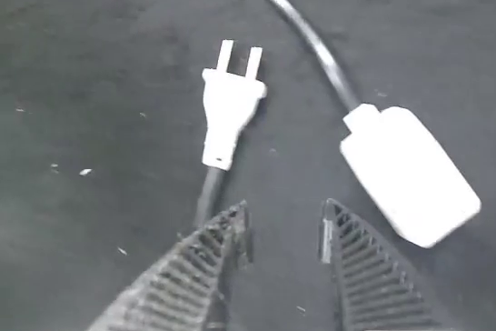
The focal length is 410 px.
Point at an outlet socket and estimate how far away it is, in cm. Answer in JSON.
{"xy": [409, 174], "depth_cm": 15.3}
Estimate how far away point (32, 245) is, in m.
0.18
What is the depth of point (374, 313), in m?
0.09
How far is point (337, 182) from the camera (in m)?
0.18
